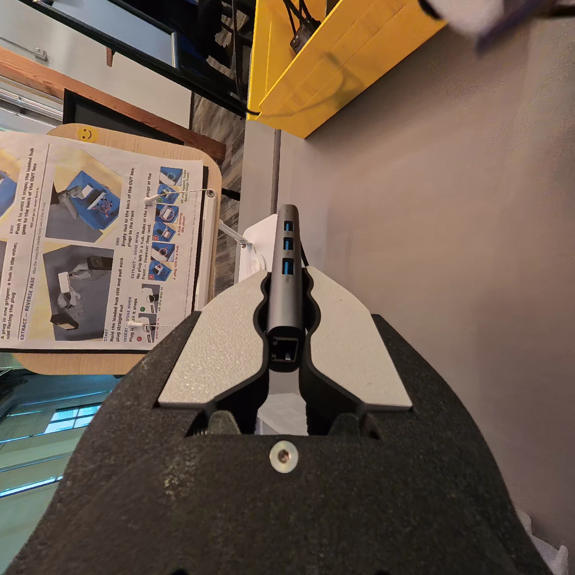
1. Depth to the point at 358,215, please. [m] Roughly is fine.
The z-distance from the camera to the point at 358,215 is 0.3 meters.
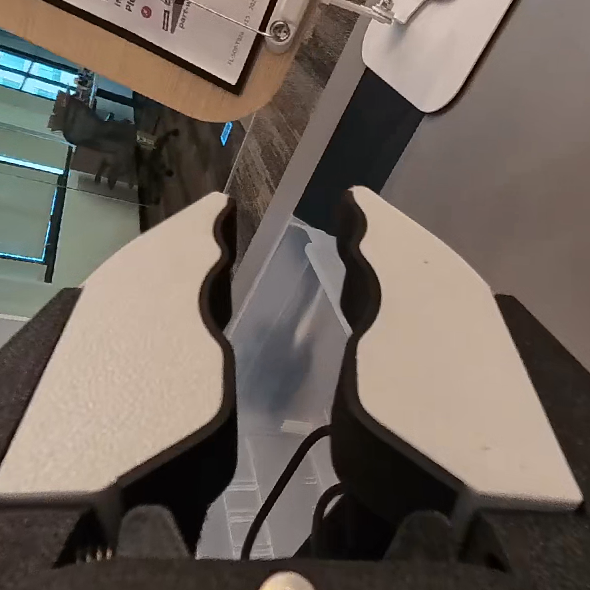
2. Depth to the point at 503,23, please. [m] Roughly is fine.
The z-distance from the camera to the point at 503,23 is 0.3 meters.
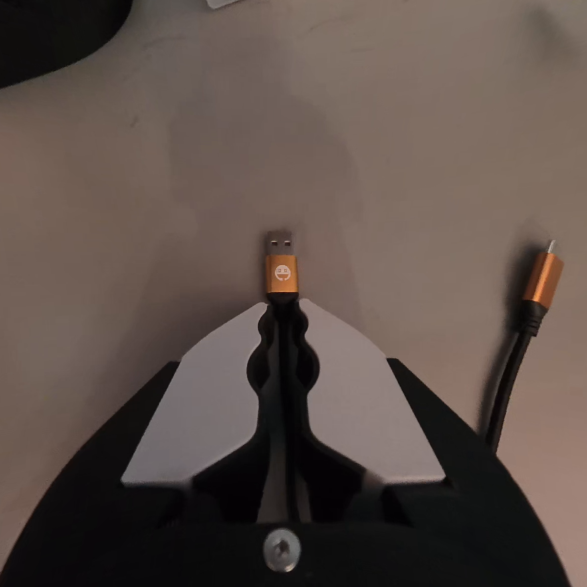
3. Depth to the point at 243,44, please. [m] Roughly is fine.
The z-distance from the camera to the point at 243,44 is 0.2 meters.
